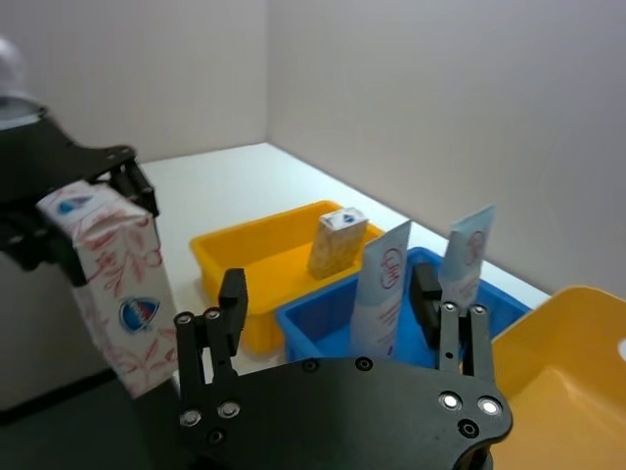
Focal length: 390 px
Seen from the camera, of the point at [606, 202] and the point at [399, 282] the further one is the point at [606, 202].
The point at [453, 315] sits 0.15 metres from the camera.
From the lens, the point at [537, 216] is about 0.52 metres away.
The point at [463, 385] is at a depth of 0.11 metres.
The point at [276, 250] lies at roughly 0.57 metres from the camera.
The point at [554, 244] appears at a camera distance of 0.52 metres.
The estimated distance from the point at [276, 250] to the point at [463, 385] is 0.47 metres.
